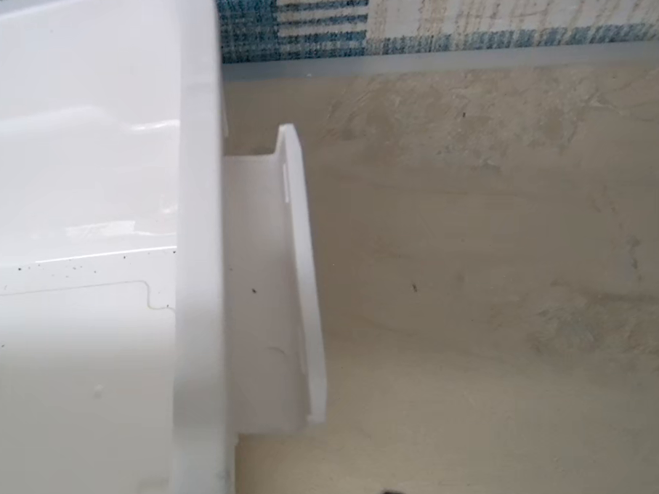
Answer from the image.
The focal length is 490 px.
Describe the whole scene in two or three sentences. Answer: A large, glossy white object fills the left side of the view, with a white drawer-like part sticking out from its right side. The surface beneath is beige with a faint marbled pattern, and a strip of blue and cream patterned material runs along the top. Small dark specks are scattered on the white object and the beige surface.
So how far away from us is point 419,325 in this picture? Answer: 30.5 cm.
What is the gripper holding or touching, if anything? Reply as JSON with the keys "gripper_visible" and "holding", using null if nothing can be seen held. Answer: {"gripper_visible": false, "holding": null}
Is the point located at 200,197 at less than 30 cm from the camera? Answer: Yep.
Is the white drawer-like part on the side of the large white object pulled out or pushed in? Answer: Pulled out
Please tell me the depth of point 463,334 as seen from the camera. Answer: 30.4 cm.
